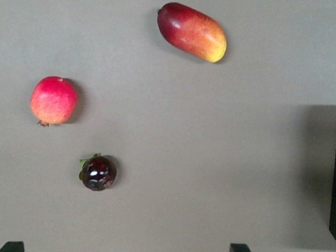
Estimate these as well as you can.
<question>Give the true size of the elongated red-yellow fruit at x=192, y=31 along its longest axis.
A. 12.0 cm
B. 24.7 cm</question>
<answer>A.</answer>
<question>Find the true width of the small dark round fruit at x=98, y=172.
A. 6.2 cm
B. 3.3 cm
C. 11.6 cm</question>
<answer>A.</answer>
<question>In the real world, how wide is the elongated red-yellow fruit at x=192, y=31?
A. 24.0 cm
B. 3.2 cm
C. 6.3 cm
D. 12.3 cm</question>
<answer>C.</answer>
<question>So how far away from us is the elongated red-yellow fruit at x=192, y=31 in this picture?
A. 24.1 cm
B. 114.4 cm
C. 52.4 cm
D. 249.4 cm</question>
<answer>C.</answer>
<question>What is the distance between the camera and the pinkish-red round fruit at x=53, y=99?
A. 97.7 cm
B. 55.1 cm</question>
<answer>B.</answer>
